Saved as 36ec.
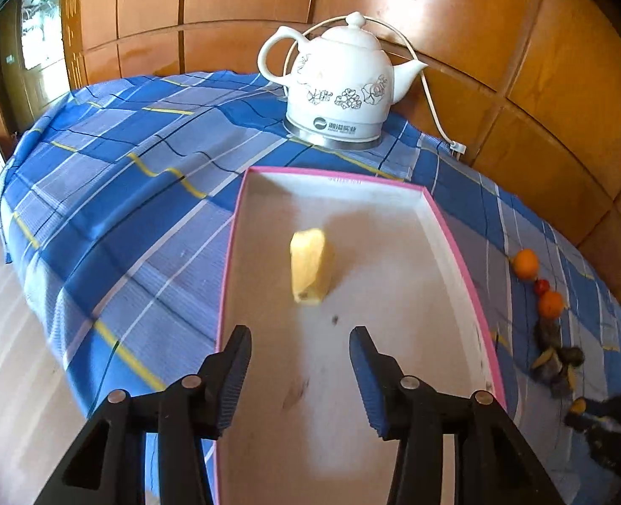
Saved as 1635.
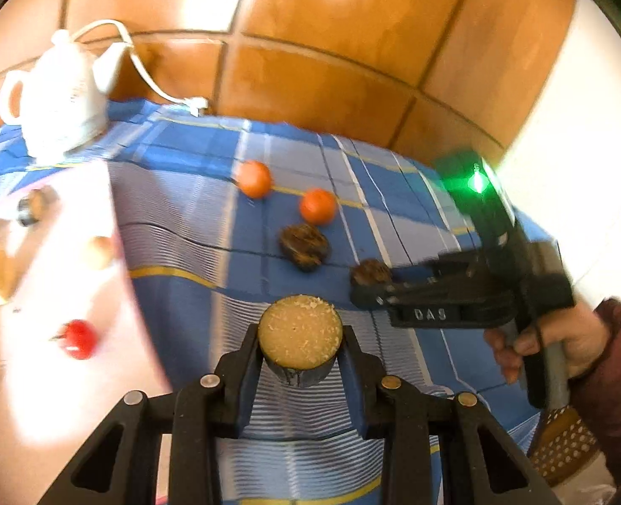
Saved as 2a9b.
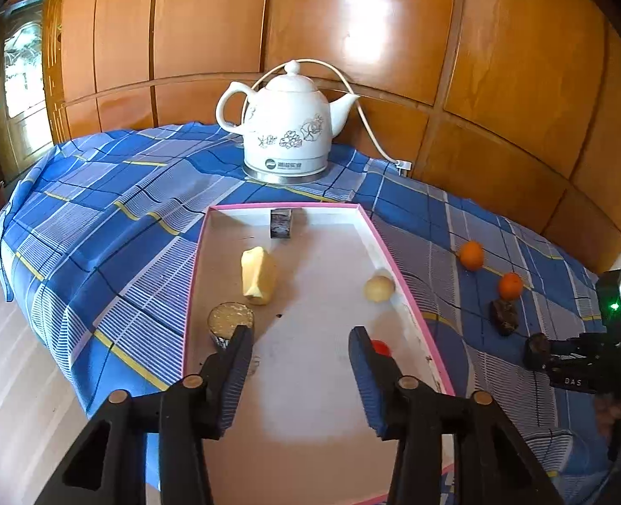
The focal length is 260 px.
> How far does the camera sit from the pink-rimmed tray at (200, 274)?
0.223 metres
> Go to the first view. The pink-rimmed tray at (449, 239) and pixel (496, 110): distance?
0.356 metres
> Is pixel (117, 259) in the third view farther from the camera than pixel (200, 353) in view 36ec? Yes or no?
Yes
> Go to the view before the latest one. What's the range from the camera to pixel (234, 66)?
0.366 metres
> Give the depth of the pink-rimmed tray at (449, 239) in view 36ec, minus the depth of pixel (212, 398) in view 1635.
0.149 metres
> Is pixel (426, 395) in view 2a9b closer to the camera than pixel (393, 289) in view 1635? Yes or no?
Yes
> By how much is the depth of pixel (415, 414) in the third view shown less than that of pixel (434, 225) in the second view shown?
0.320 metres
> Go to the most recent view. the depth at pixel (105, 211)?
0.279 metres
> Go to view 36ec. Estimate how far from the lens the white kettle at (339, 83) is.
0.265 metres
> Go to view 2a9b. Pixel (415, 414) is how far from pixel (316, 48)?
0.585 metres
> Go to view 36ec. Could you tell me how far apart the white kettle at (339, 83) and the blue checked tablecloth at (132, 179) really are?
0.266 metres
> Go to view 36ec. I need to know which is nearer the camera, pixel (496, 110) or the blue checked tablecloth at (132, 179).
The blue checked tablecloth at (132, 179)
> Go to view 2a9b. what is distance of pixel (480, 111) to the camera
0.380 metres
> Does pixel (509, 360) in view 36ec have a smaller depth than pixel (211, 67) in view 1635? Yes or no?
Yes
